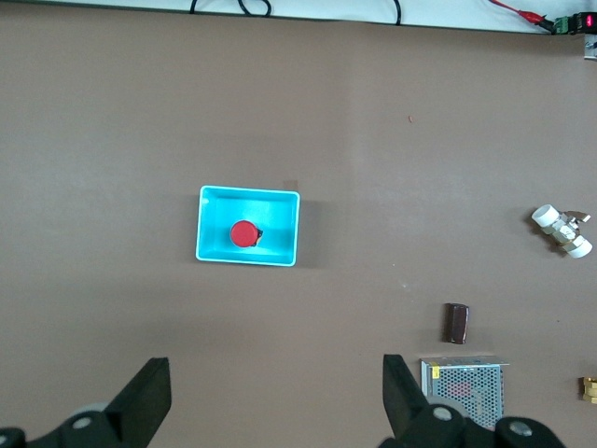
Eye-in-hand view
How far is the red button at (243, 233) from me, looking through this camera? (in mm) It's about 480 mm away.
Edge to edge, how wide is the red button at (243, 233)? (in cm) 3.7 cm, roughly.
